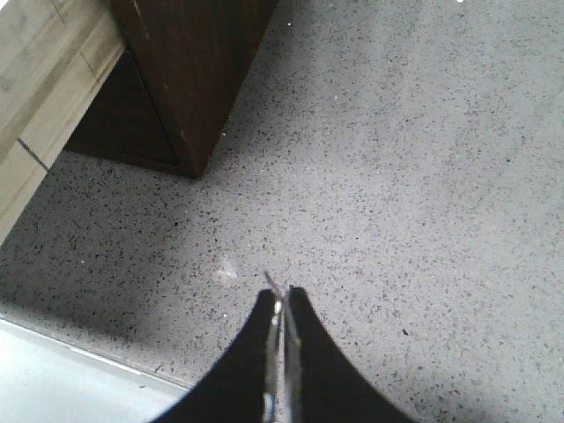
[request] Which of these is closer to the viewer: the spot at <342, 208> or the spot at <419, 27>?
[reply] Of the two, the spot at <342, 208> and the spot at <419, 27>, the one nearest the camera is the spot at <342, 208>.
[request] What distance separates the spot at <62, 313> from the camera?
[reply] Seen from the camera, the spot at <62, 313> lies at a depth of 27.3 centimetres.
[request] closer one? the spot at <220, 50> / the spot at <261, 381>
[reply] Looking at the spot at <220, 50> and the spot at <261, 381>, what sits nearer the lens is the spot at <261, 381>.
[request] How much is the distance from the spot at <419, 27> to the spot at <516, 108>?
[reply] The segment joining the spot at <419, 27> and the spot at <516, 108> has a length of 11.4 centimetres.
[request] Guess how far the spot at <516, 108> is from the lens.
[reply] As far as I can tell, the spot at <516, 108> is 34.0 centimetres from the camera.
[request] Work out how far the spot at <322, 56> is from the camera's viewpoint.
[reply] Relative to the camera, the spot at <322, 56> sits at a depth of 37.8 centimetres.
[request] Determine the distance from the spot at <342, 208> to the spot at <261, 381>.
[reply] Going straight from the spot at <342, 208> to the spot at <261, 381> covers 23.7 centimetres.
